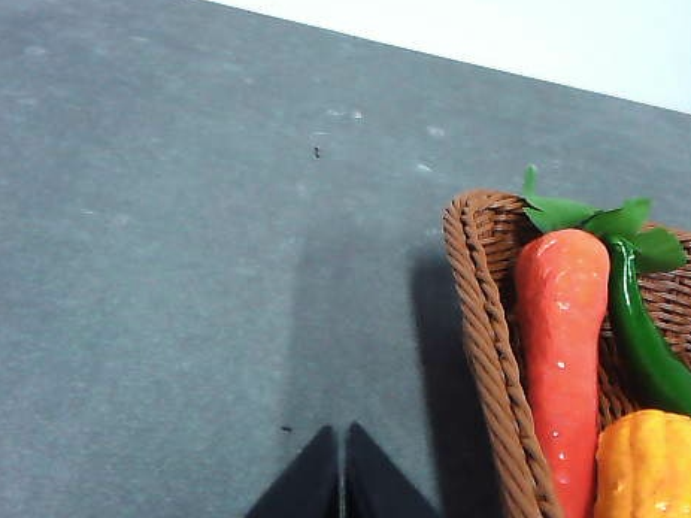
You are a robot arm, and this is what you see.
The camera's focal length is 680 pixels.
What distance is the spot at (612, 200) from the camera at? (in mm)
525mm
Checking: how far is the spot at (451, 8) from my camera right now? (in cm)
70.6cm
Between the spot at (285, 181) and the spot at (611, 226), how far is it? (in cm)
20.1cm
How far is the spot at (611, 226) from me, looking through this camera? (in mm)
326mm
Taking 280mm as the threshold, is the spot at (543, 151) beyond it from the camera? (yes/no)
yes
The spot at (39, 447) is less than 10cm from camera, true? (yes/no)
no
